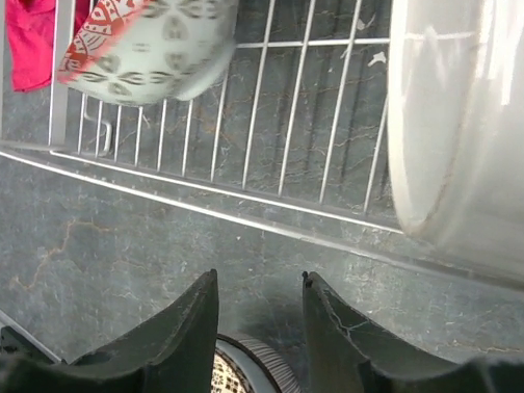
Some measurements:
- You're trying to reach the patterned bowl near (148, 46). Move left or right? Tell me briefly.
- That's left.
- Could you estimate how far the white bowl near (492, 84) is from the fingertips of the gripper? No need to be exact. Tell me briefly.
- Distance is 10 cm.
